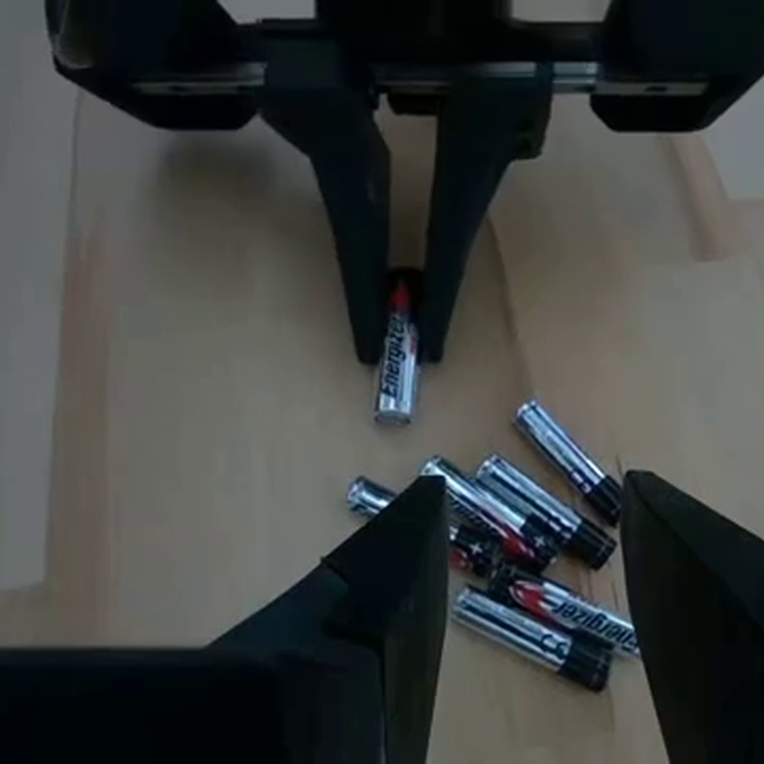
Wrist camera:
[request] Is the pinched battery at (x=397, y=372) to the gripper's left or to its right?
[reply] Confirmed: left.
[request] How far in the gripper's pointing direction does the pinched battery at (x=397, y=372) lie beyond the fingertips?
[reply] The pinched battery at (x=397, y=372): 3.8 in.
